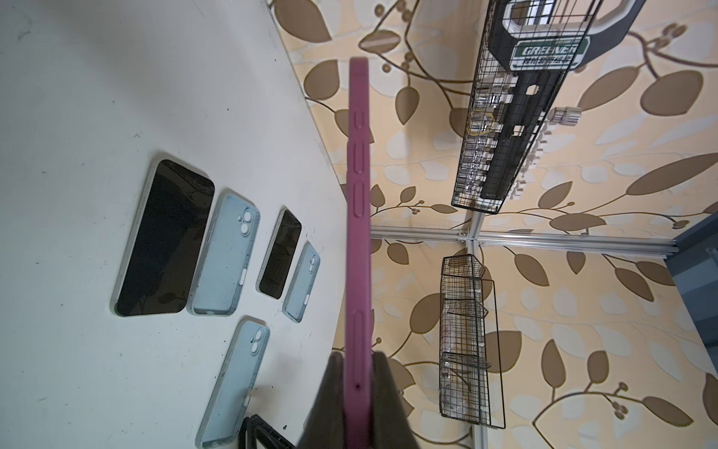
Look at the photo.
What is the true 3D distance from pixel (333,74) to pixel (109,342)? No need to be exact. Write numbers in words.
=> Five hundred twenty-one millimetres
Range to pixel (334,108)? No need to be exact. Write numbers in words.
=> Five hundred eighty-six millimetres
Please report the distance between the lens and pixel (541,304). No need to be exact. Write numbers in words.
=> Seven hundred thirty-seven millimetres
